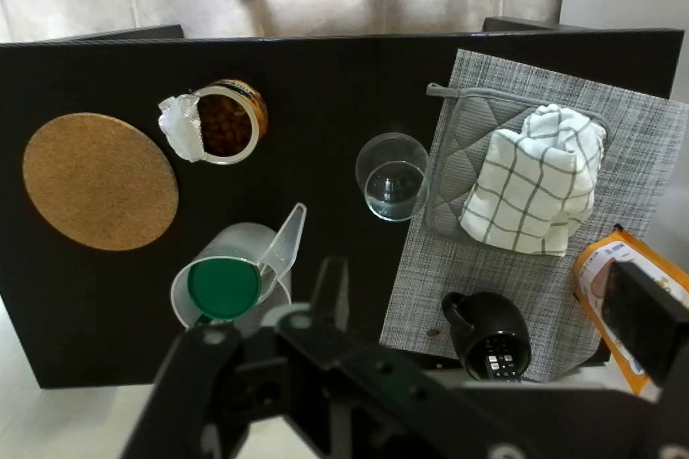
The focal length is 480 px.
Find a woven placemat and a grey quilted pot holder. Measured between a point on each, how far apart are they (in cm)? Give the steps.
Woven placemat: pixel (98, 172), depth ≈ 60.8 cm
Grey quilted pot holder: pixel (489, 110), depth ≈ 58.2 cm
Offset across the image ≈ 49.2 cm
Depth offset = 60.8 - 58.2 = 2.6 cm
Distance = √(offset across the image² + depth offset²) = √(49.2² + 2.6²) = 49.3 cm
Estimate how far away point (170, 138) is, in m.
0.538
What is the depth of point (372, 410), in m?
0.086
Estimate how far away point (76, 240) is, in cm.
64.9
